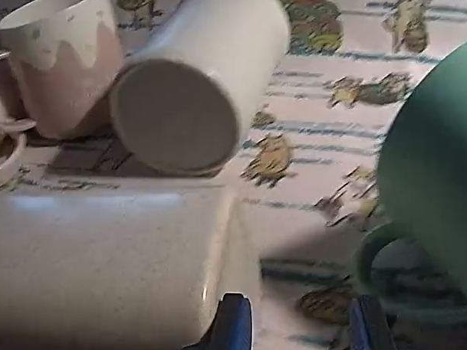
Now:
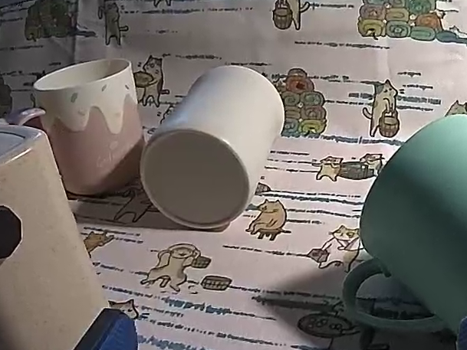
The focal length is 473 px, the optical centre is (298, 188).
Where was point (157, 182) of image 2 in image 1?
[131, 124]
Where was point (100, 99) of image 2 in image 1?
[67, 32]
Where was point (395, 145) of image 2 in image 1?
[424, 65]
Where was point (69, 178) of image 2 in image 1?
[44, 124]
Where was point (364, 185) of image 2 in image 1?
[387, 113]
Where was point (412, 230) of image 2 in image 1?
[444, 192]
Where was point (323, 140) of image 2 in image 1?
[339, 58]
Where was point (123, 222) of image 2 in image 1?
[103, 171]
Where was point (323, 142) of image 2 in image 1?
[339, 60]
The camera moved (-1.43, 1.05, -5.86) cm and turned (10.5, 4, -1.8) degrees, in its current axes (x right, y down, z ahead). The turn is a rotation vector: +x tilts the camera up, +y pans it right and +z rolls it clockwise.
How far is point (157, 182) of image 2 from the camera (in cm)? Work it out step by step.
Same point in image 1: (131, 124)
Lens distortion: too large to triangulate
Depth ≈ 28.9 cm
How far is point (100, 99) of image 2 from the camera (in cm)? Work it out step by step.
Same point in image 1: (67, 32)
Lens distortion: too large to triangulate
Depth ≈ 31.4 cm
